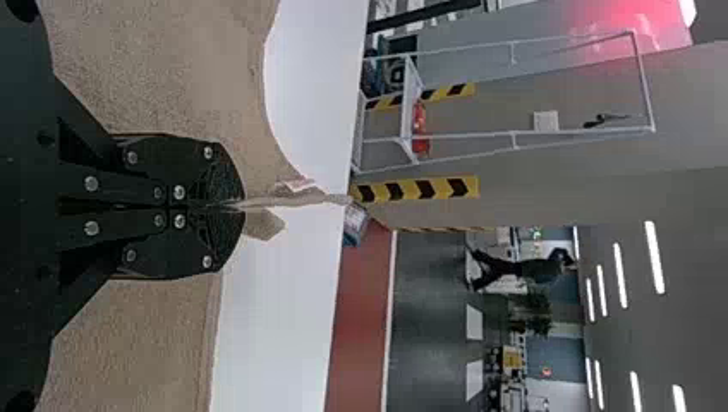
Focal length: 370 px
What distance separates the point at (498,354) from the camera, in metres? 9.191 metres
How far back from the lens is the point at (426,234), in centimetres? 416.9 centimetres
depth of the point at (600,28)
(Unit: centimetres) 209.9 centimetres
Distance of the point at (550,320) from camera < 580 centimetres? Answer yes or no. no
